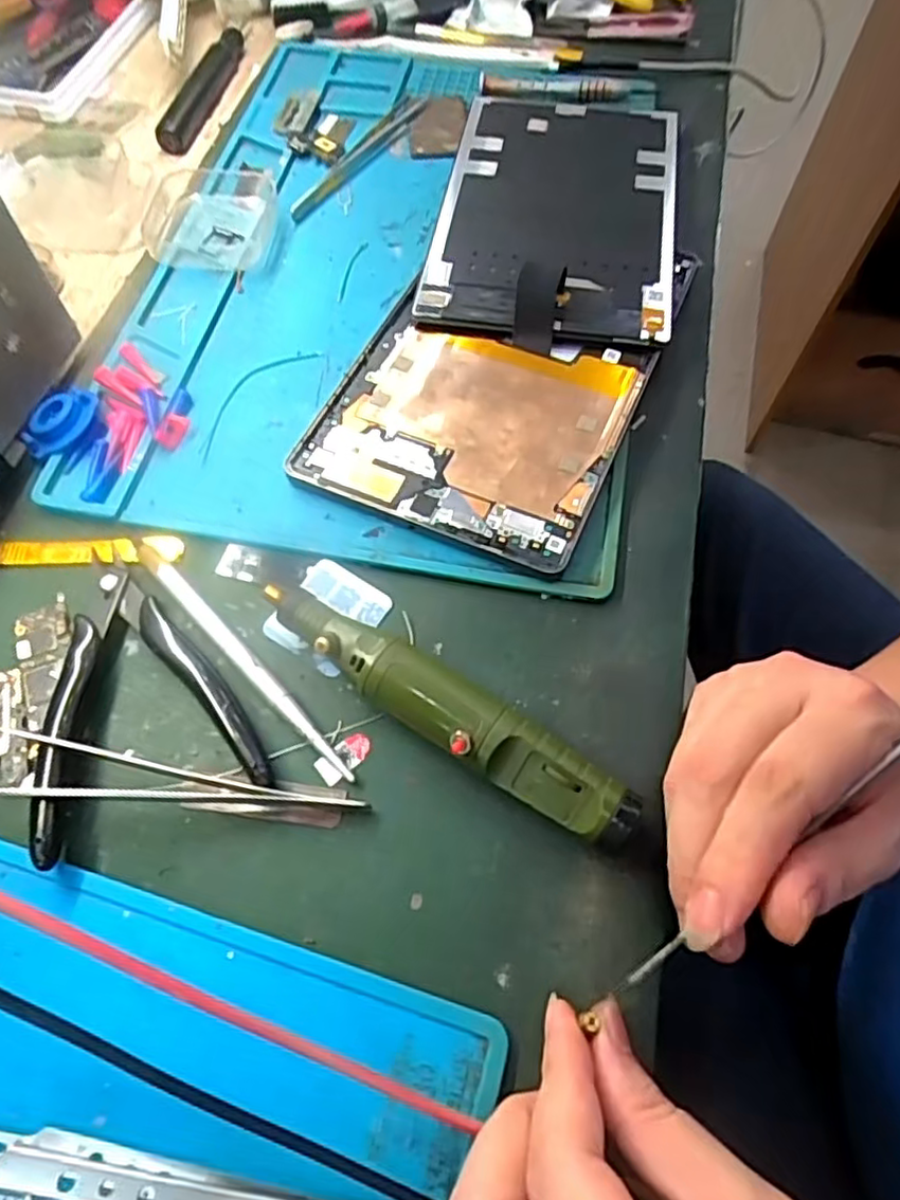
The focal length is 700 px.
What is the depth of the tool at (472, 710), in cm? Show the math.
Edge pixels: (263, 588), (632, 831)
Real span across the view: about 15.6 cm
Apparent span = sqrt((632 - 263)^2 + (831 - 588)^2) = 442 px
Depth = focal length * real span / apparent span = 700 * 15.6 / 442 = 24.7 cm
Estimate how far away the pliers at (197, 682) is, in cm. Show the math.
Edge pixels: (29, 856), (272, 767)
Real span across the view: about 9.4 cm
Apparent span = sqrt((272 - 29)^2 + (856 - 767)^2) = 259 px
Depth = focal length * real span / apparent span = 700 * 9.4 / 259 = 25.4 cm
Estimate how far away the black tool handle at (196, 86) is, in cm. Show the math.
Edge pixels: (240, 31), (164, 152)
Real span across the view: about 9.3 cm
Apparent span = sqrt((240 - 164)^2 + (152 - 31)^2) = 143 px
Depth = focal length * real span / apparent span = 700 * 9.3 / 143 = 45.5 cm
